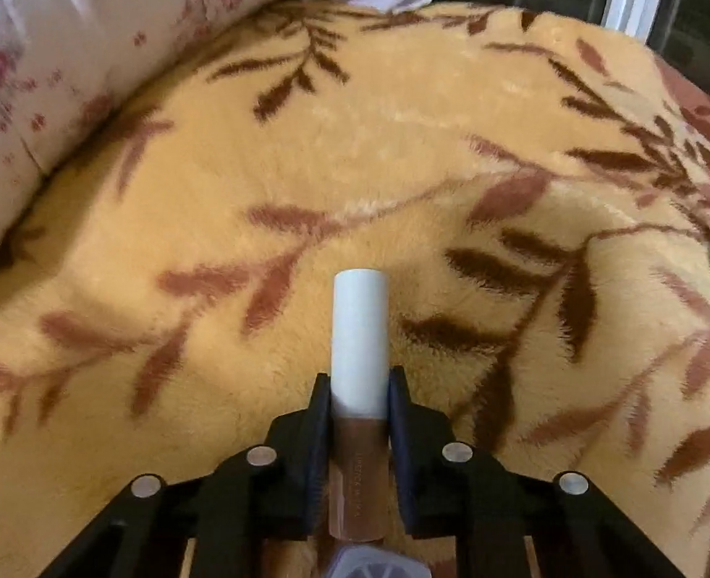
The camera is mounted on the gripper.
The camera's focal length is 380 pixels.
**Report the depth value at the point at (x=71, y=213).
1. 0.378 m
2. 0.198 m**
2

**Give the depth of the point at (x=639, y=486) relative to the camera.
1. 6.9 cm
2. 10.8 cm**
2

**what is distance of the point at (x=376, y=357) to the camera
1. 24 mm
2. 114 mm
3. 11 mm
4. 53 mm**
2

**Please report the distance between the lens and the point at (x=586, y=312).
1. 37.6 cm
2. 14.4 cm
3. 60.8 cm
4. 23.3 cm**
2

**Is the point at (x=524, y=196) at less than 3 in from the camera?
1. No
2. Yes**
1

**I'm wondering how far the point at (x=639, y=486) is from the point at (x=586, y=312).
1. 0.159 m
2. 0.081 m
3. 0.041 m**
2

